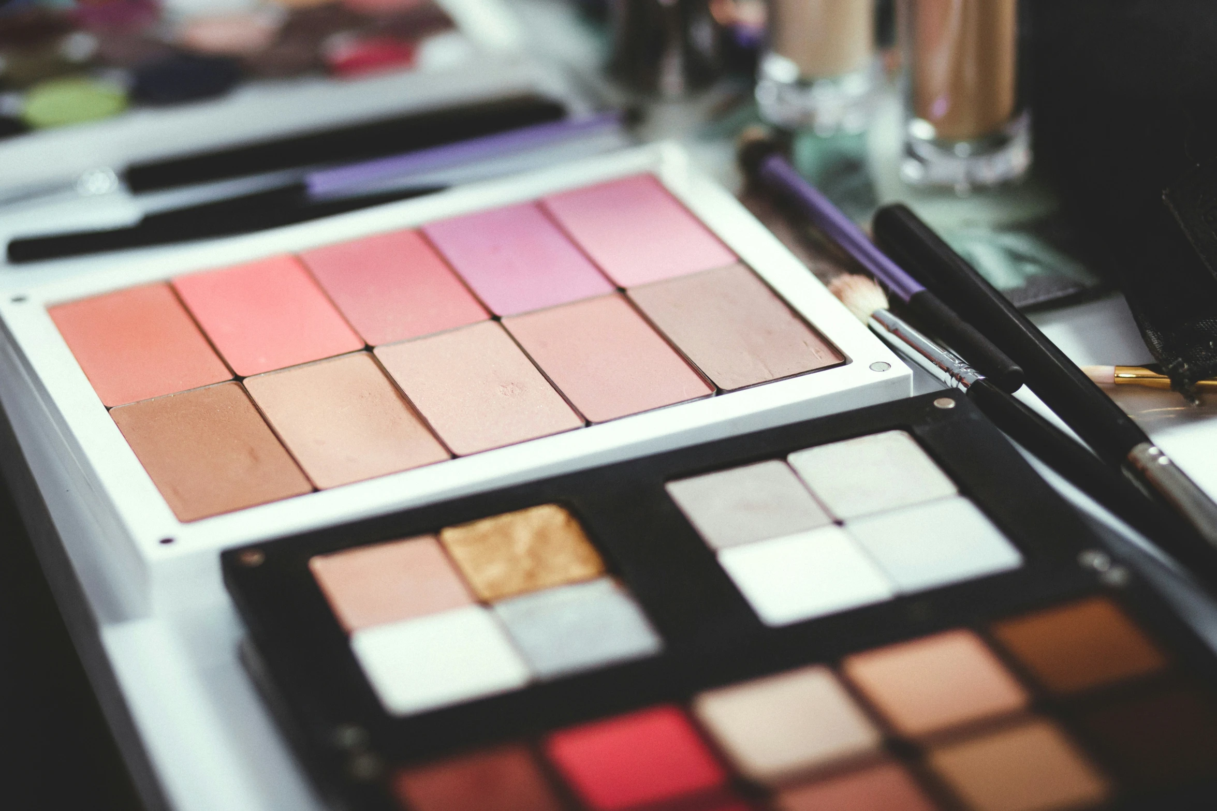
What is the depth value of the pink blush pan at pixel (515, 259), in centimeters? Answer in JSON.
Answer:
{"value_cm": 39.4}
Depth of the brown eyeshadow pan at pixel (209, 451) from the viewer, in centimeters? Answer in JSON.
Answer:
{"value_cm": 34.8}
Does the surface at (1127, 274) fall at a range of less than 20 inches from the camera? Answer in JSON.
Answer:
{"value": true}
